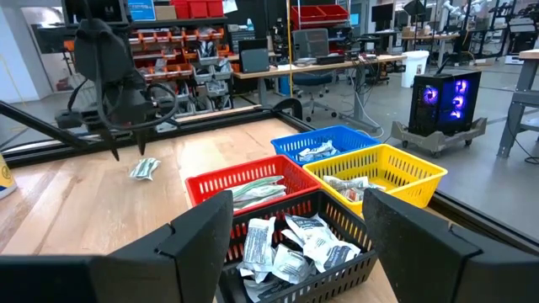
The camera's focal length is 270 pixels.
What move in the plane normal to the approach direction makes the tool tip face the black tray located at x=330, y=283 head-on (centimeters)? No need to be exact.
Right: 4 centimeters, down: 14 centimeters

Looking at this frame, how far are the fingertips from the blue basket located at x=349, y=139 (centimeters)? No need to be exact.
~42 centimeters

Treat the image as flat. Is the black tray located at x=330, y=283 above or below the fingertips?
Below

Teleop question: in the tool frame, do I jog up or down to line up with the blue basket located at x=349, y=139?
Down

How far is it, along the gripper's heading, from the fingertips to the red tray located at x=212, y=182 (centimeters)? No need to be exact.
~25 centimeters

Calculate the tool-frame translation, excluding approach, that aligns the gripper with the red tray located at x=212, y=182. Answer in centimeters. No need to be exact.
Left: 9 centimeters, down: 12 centimeters

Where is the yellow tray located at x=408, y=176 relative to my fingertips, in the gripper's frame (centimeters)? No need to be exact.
Right: 19 centimeters, down: 11 centimeters, forward: 26 centimeters

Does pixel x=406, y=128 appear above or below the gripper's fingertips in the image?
Above

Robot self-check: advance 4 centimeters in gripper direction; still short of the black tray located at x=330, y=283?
Yes

